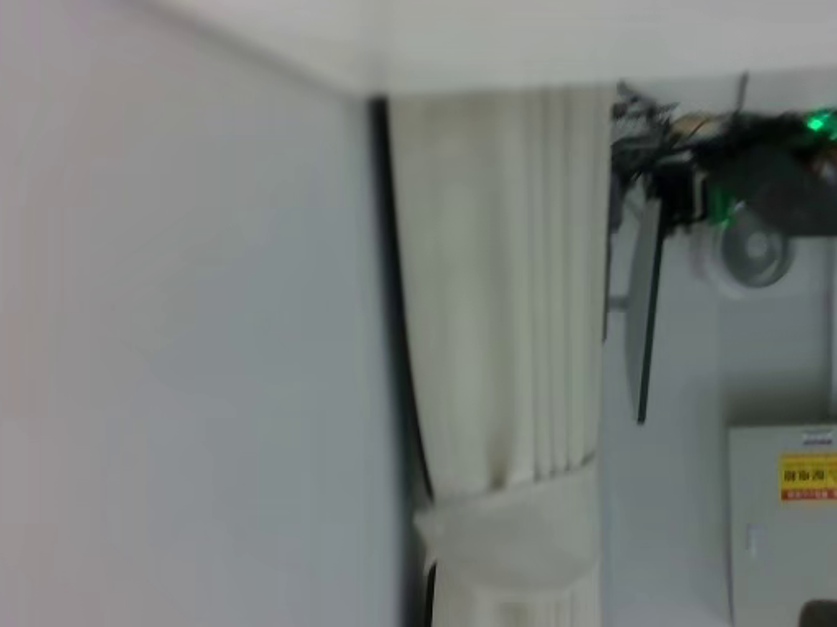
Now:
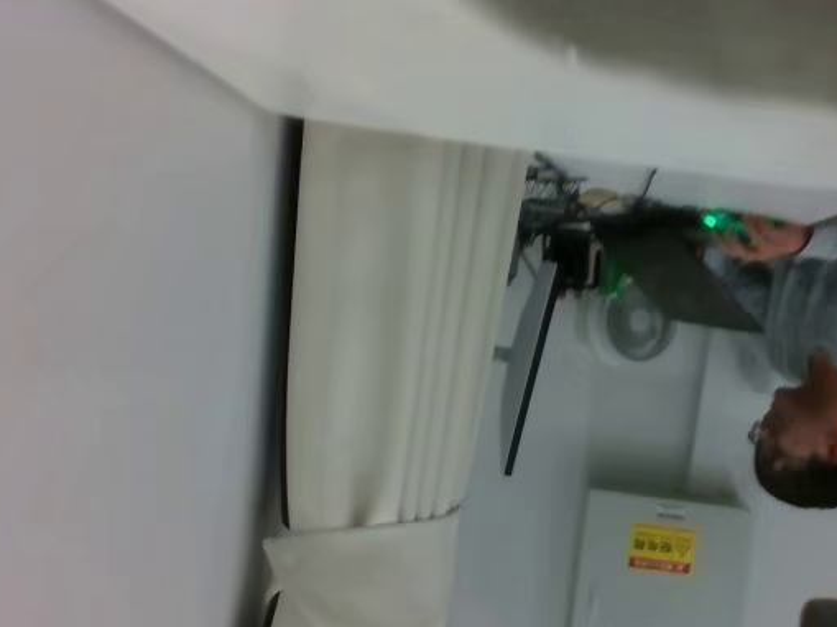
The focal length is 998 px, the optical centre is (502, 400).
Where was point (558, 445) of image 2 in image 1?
[690, 387]
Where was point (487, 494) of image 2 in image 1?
[624, 446]
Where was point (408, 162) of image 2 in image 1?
[491, 120]
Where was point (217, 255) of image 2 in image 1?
[322, 244]
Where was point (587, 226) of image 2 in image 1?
[687, 156]
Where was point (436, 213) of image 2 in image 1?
[526, 166]
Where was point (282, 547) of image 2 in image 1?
[431, 519]
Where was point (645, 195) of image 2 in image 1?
[741, 109]
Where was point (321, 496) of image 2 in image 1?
[459, 463]
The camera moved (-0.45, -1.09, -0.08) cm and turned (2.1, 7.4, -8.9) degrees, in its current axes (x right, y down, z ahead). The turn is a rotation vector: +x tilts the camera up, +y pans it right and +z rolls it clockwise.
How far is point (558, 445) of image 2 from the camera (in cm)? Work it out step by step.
In image 1: (690, 387)
Lens distortion: small
Without the rotation = (690, 387) rotated by (-2.1, -7.4, 8.9) degrees = (556, 442)
Shift in y = 442 - 445 = -3 px, too small to triangulate
Estimated depth ≈ 335.7 cm
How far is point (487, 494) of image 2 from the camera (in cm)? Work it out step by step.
In image 1: (624, 446)
Lens distortion: small
Without the rotation = (624, 446) rotated by (-2.1, -7.4, 8.9) degrees = (484, 490)
Shift in y = 490 - 494 = -4 px, too small to triangulate
Estimated depth ≈ 336.9 cm
